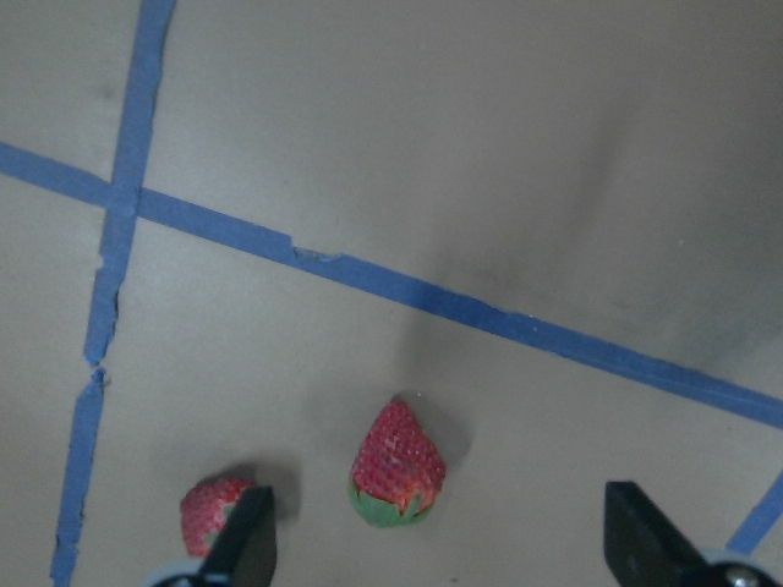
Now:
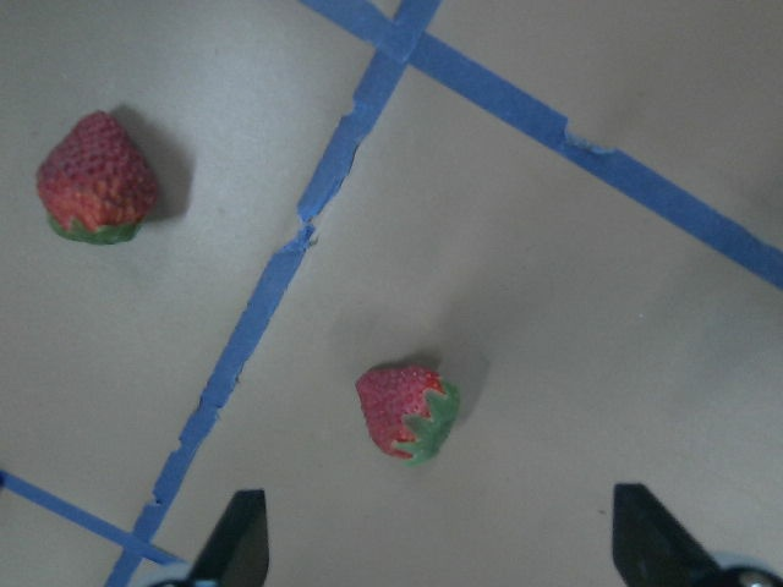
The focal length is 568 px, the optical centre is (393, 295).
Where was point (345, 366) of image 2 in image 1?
[173, 486]
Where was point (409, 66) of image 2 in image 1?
[138, 218]
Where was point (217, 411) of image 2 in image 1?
[74, 546]
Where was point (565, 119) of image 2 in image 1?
[289, 237]
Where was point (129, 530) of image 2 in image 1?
out of view
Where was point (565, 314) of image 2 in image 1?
[352, 406]
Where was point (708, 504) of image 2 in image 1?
[551, 555]
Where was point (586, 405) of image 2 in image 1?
hidden
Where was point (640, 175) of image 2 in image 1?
[372, 272]
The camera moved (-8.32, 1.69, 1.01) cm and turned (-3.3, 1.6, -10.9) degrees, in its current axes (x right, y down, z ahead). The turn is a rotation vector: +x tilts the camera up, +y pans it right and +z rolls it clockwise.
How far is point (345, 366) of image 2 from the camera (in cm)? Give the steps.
In image 1: (173, 486)
Lens distortion: small
Corrected for the turn = (173, 486) rotated by (3.3, -1.6, 10.9) degrees = (129, 406)
Disparity in x = 129 - 345 = -216 px
Pixels from centre = 129 - 393 = -264 px
Depth = (focal length · move right - pixels from centre · move ahead) / disparity = (568 · (-8.32) - (-264) · 1.01) / (-216) = (-4725.76 - (-266.64)) / (-216) = -4459.12 / (-216) = 20.6 cm
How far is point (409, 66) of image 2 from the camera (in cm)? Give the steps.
In image 1: (138, 218)
Lens distortion: small
Corrected for the turn = (138, 218) rotated by (3.3, -1.6, 10.9) degrees = (138, 134)
Disparity in x = 138 - 409 = -271 px
Pixels from centre = 138 - 393 = -255 px
Depth = (focal length · move right - pixels from centre · move ahead) / disparity = (568 · (-8.32) - (-255) · 1.01) / (-271) = (-4725.76 - (-257.55)) / (-271) = -4468.21 / (-271) = 16.5 cm
